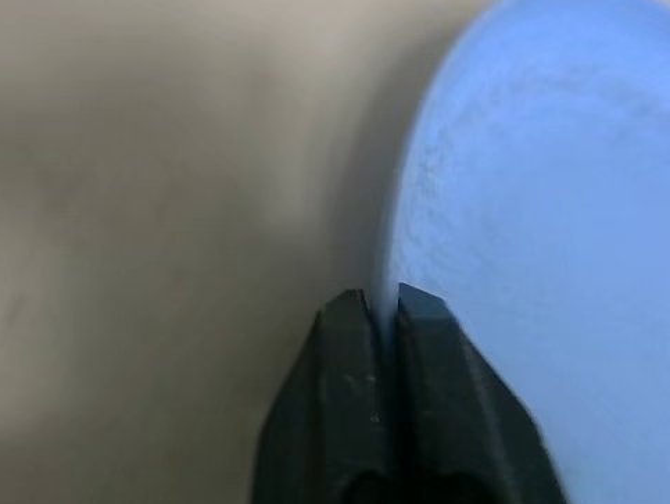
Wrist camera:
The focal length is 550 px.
(1) Depth reading at the point at column 554, row 218, in centimetres?
Solution: 14.2 cm.
(2) Which is closer to where the photo was taken from, the point at column 214, row 250 or the point at column 29, row 370?
Solution: The point at column 29, row 370.
(3) Given the point at column 332, row 174 and the point at column 111, row 74, return the one closer to the camera.
Solution: The point at column 111, row 74.
(4) what is distance of the point at column 219, row 20 to the camera
Use centimetres.
Solution: 11.6 cm.
(5) distance the point at column 332, row 174 and the point at column 303, row 39
Use centimetres.
Solution: 3.4 cm.
(6) Find the real distance, not the image one, between the point at column 29, row 370 and the point at column 219, row 20. Use centimetres.
Solution: 7.9 cm.
(7) At what distance from the camera does the point at column 303, row 39 appear, in centimetres?
Solution: 12.8 cm.
